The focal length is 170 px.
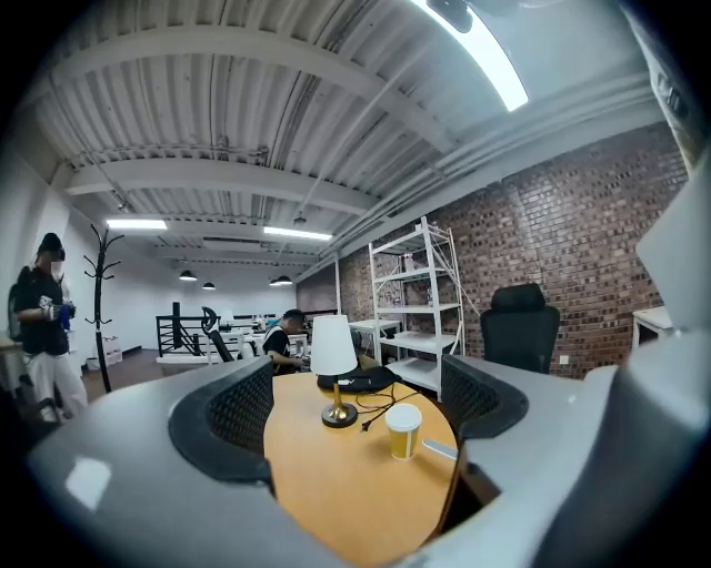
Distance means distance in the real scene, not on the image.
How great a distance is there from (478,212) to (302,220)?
2335 mm

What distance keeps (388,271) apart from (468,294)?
56.18 inches

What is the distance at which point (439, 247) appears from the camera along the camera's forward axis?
2056mm

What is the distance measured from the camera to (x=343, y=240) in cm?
364.6

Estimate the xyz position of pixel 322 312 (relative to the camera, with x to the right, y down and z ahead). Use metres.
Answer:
(-0.865, 0.824, 4.128)

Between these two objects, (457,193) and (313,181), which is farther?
(313,181)

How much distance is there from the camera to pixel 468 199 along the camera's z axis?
1.704 metres

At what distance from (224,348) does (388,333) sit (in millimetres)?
2119

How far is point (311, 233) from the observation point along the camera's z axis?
8.972ft

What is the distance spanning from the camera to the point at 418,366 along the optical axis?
1995mm

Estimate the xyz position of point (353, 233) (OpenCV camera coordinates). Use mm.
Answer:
(-64, -936, 3295)

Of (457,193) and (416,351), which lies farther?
(416,351)

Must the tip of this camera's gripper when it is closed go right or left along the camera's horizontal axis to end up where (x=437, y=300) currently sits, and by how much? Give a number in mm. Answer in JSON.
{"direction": "right", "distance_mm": 749}

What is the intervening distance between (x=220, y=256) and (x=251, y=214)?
211.8 cm

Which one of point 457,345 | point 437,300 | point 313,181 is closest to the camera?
point 437,300

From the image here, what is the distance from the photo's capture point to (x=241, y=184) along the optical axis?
160.0 cm

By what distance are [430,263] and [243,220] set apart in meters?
3.540

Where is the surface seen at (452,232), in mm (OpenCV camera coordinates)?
(1205, -599, 1900)

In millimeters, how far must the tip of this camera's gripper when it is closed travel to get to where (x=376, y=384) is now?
675

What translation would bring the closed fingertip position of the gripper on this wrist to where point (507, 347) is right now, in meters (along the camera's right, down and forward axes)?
(0.916, 0.367, 0.672)

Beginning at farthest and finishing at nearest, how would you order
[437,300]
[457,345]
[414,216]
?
[414,216], [457,345], [437,300]

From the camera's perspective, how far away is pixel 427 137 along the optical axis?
4.032 ft

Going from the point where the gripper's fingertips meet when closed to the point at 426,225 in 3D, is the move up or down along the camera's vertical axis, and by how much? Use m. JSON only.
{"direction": "up", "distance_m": 0.604}

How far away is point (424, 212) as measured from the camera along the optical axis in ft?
7.402

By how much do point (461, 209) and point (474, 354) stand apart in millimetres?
1763

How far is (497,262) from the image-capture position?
1468 millimetres

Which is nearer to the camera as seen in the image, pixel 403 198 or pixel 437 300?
pixel 437 300
